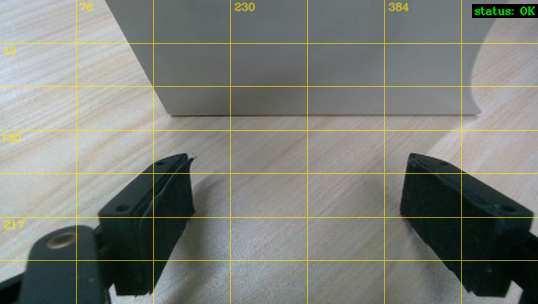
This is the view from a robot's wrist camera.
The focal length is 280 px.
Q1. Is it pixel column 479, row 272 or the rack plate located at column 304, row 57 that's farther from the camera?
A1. the rack plate located at column 304, row 57

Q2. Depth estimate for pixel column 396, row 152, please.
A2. 11.6 cm

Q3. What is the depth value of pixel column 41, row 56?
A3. 14.5 cm

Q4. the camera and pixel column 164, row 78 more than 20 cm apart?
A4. nope

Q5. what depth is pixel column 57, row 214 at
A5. 10.4 cm

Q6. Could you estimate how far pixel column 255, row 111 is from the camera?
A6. 12.4 cm

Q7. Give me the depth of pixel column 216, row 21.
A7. 9.0 cm

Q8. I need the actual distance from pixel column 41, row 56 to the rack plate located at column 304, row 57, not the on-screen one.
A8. 14.2 cm

